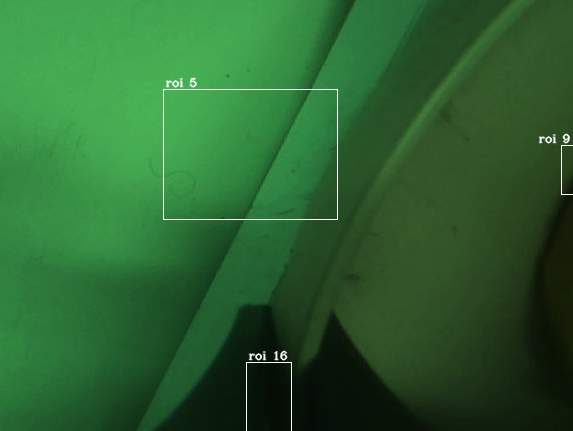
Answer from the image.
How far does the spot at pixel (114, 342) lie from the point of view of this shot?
18.3 centimetres
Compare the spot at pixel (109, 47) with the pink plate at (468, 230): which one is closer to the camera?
the pink plate at (468, 230)
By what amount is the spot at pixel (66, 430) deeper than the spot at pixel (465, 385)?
4.2 centimetres
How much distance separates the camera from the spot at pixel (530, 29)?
10.9 centimetres
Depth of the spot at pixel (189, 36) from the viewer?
16.7 centimetres
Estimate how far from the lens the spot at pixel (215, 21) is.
17.0 centimetres
